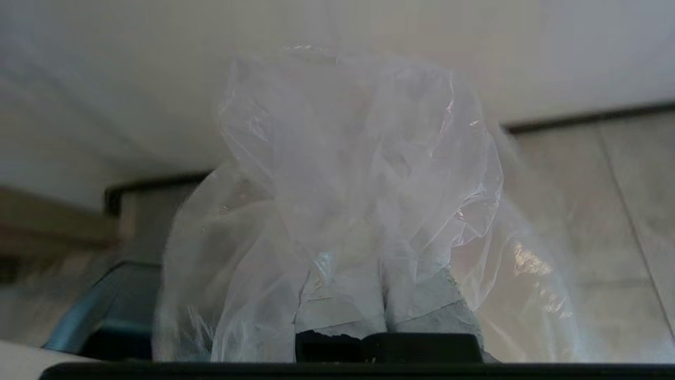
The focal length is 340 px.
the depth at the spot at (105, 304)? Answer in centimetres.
about 60 cm
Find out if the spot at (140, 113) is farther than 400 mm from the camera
yes
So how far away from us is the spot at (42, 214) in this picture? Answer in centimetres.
about 70 cm
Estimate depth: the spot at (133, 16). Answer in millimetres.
about 388 mm
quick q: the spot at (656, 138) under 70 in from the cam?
yes
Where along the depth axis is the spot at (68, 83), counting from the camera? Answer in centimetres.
about 48 cm
